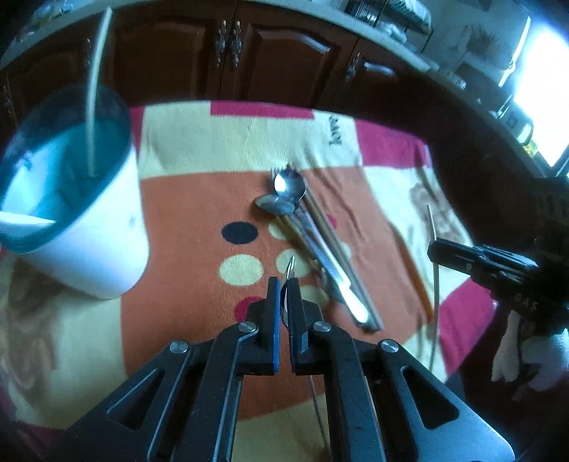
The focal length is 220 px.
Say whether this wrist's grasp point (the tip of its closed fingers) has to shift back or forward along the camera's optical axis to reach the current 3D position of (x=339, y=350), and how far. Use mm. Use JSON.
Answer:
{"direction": "back", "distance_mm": 62}

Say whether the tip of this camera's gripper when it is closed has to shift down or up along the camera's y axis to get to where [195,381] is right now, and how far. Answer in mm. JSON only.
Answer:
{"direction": "down", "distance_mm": 18}

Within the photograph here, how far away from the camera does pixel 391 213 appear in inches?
12.38

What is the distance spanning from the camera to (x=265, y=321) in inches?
3.38

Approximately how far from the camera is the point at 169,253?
0.625 ft

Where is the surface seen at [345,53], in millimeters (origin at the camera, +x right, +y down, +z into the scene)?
(218, -603, 528)

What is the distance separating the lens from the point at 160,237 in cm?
19.6

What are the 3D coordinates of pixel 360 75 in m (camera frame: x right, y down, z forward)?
(0.292, -0.579, 0.614)

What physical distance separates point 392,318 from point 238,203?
0.22m

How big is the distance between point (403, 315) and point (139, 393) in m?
0.26

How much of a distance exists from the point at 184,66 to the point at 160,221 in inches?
21.51

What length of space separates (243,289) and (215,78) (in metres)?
0.63

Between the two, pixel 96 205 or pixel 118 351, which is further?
pixel 118 351

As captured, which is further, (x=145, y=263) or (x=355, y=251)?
(x=355, y=251)

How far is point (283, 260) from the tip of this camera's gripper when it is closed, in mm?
90

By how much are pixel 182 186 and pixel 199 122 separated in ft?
0.31

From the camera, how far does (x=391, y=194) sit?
0.34 meters

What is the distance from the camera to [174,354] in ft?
0.20

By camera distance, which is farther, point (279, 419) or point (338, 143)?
point (338, 143)

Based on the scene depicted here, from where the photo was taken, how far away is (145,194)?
0.709 feet

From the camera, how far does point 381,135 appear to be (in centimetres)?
37.3

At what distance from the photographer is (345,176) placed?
0.32 m

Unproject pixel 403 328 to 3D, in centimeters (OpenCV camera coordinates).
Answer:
(14.1, 11.0, 20.7)

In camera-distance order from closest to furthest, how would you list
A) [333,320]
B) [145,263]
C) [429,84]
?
[145,263] → [333,320] → [429,84]

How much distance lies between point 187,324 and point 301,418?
127 mm

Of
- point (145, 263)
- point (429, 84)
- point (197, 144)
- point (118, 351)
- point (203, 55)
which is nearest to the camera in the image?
point (118, 351)

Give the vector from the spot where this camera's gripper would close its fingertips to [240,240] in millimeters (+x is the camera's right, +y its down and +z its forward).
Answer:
(-40, -27, 89)
